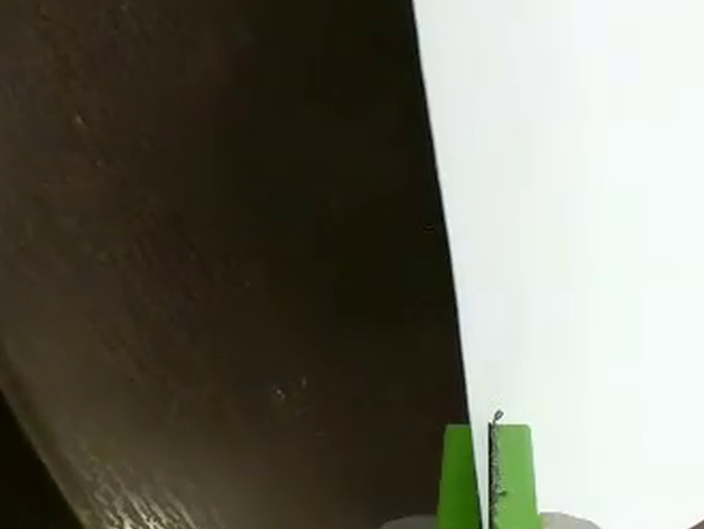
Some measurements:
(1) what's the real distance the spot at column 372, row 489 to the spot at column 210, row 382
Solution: 2.3 inches
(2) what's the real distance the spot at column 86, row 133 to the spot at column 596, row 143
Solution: 5.0 inches
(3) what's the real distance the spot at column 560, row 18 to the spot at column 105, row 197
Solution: 4.6 inches
